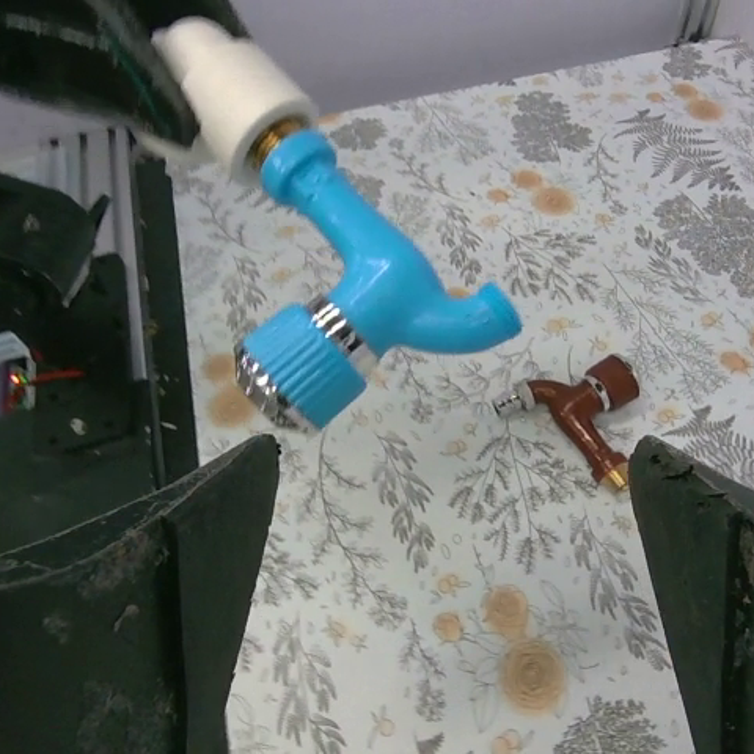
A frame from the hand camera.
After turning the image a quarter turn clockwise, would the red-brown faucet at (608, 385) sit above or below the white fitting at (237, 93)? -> below
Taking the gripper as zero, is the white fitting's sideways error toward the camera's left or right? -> left
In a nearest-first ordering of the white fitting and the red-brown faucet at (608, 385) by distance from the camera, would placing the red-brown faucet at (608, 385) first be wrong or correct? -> wrong
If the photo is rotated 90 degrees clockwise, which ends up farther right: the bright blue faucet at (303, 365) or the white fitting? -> the white fitting
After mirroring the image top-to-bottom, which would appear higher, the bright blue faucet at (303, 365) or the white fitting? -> the bright blue faucet
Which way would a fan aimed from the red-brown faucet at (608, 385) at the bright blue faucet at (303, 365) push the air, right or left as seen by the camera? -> left
